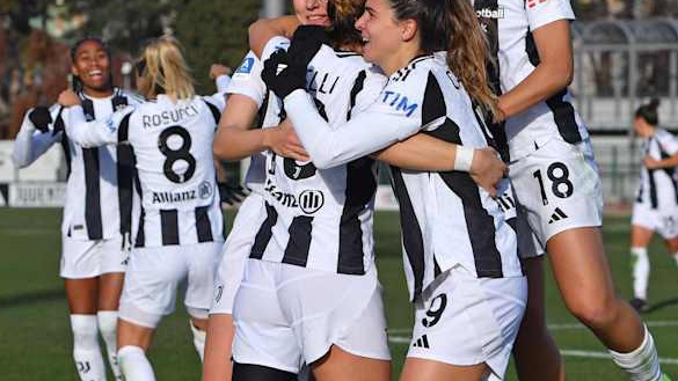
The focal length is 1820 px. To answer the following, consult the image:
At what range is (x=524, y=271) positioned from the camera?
250 inches

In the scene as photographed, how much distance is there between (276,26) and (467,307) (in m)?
1.50

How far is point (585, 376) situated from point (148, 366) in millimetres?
4201

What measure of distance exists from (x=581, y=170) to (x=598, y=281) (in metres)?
0.42

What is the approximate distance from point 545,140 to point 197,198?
3.29m

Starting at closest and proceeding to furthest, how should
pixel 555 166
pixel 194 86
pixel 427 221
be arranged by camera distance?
pixel 427 221, pixel 555 166, pixel 194 86

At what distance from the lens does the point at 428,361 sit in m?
5.53

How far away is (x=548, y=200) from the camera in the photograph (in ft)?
21.7

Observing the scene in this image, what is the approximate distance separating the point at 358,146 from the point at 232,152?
715 mm

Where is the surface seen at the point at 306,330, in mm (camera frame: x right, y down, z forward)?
(-101, 436, 5684)

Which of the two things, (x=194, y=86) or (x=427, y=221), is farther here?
(x=194, y=86)

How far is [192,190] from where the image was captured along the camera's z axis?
9530 millimetres

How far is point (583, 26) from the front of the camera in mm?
52058

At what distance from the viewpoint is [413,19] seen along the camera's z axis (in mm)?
5500

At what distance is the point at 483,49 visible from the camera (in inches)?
223

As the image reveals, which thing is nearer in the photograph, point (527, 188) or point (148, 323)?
point (527, 188)

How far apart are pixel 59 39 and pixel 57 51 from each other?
698 cm

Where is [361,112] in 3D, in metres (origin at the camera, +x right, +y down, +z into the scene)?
(0.07, -0.23, 5.46)

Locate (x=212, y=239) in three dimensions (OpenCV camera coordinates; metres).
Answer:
(-0.67, 0.26, 9.63)

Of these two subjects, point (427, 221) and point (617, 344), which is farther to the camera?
point (617, 344)

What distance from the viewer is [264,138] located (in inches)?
228

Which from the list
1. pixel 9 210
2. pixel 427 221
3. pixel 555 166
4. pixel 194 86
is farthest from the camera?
pixel 9 210

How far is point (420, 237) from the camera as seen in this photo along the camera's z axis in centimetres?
566
